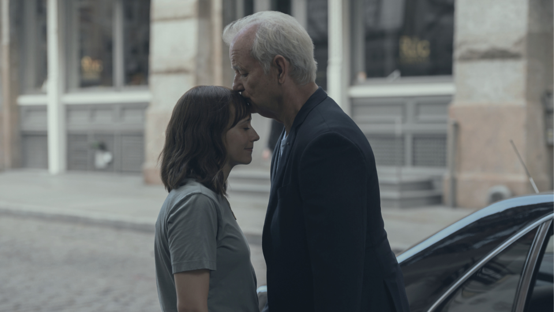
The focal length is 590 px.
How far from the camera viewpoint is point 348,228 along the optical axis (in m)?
1.58

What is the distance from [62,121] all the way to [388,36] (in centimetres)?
919

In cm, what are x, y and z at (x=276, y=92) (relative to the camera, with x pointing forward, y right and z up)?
(184, 0, 20)

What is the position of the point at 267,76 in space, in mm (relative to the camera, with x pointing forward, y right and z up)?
(1816, -30, 246)

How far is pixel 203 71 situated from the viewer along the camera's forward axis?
1296 centimetres

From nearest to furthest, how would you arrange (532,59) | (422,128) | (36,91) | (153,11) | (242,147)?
1. (242,147)
2. (532,59)
3. (422,128)
4. (153,11)
5. (36,91)

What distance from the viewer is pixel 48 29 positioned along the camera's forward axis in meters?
16.1

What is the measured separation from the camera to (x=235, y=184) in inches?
469

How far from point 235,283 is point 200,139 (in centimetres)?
46

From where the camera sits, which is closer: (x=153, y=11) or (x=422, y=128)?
(x=422, y=128)

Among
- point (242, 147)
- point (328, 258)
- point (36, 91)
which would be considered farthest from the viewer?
point (36, 91)

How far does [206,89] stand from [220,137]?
16cm

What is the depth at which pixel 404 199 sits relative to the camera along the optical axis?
9.95 metres

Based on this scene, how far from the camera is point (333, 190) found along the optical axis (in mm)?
1575

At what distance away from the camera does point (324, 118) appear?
171cm

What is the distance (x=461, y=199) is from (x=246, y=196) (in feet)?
13.5

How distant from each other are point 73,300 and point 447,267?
4.21m

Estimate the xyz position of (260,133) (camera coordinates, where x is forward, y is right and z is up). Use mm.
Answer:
(13656, -384, 518)

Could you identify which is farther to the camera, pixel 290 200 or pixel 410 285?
pixel 410 285

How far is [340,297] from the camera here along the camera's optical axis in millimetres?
1583

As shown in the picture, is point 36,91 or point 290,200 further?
point 36,91

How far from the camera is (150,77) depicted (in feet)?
44.4

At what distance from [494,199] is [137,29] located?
995cm
